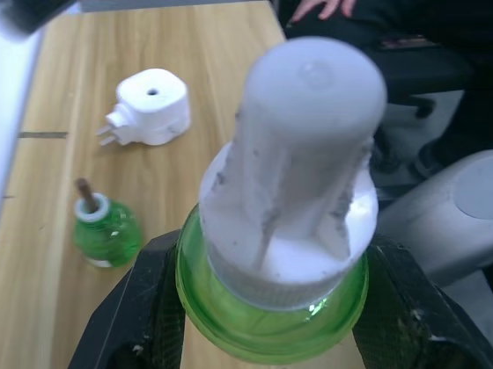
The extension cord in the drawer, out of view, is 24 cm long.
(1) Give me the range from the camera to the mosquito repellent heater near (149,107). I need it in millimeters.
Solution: 299 mm
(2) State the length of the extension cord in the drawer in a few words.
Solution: 24 cm
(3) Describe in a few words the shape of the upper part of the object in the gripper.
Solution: Rounded, tapering cylinder
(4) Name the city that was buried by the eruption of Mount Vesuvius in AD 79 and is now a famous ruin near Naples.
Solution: The city was Pompeii.
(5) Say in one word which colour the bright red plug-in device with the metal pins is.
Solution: White
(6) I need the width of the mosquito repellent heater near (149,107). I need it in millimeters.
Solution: 66 mm
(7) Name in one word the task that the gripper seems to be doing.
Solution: Grasping
